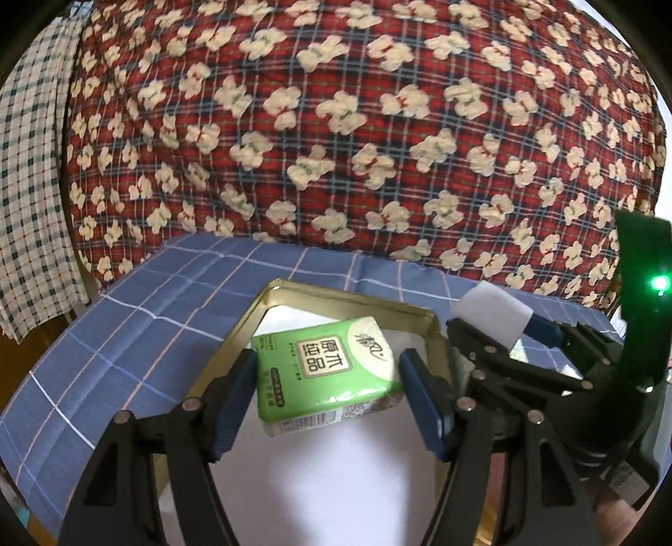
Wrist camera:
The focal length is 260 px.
depth check: pixel 458,365 beyond pixel 335,457? (yes/no)
Yes.
Give the 3D distance separating pixel 502,300 and pixel 383,423. In cm, please. No need to be exact.
About 14 centimeters, straight-line.
From the camera's point of view, is pixel 316,425 or pixel 383,423 farther away?
Pixel 383,423 is deeper.
How far is pixel 317,450 from where the picture was taken (cm)? No need to be exact.
Approximately 17 centimeters.
At what distance from the camera does pixel 502,300 appear (cm)? No need to be exact.
Roughly 16 centimeters from the viewpoint.
Camera distance of pixel 442,214 (cm)? No need to be exact.
Its depth is about 41 centimeters.
Estimate the real-world distance between pixel 335,457 and pixel 458,365. In cm, please. No need to be exact.
It's about 13 centimeters.
